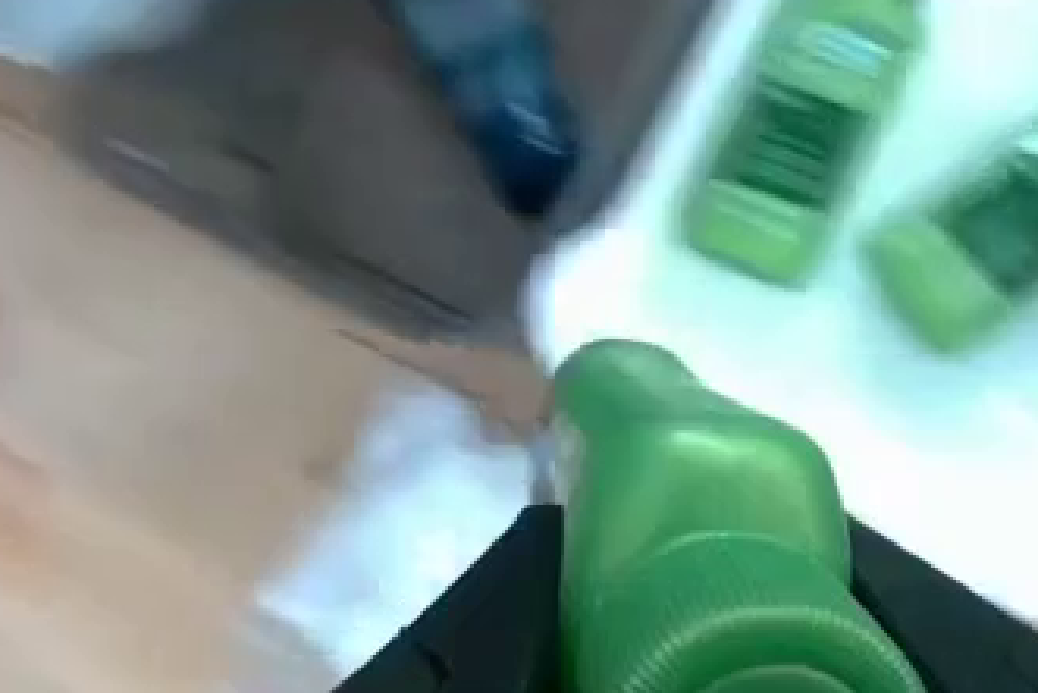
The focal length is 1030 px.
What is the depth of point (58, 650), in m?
0.329
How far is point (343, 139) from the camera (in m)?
0.327
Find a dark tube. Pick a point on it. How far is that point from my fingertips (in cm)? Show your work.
Where the fingertips would meet: at (699, 561), depth ≈ 10.9 cm
Dark tube: at (481, 58), depth ≈ 29.2 cm
Ahead = object depth - fingertip depth = 29.2 - 10.9 = 18.3 cm
Right of the fingertips ≈ -4.4 cm
Down from the fingertips ≈ -11.2 cm
Total distance = √(ahead² + right² + down²) = √(18.3² + (-4.4)² + (-11.2)²) = 21.9 cm
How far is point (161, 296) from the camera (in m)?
0.337
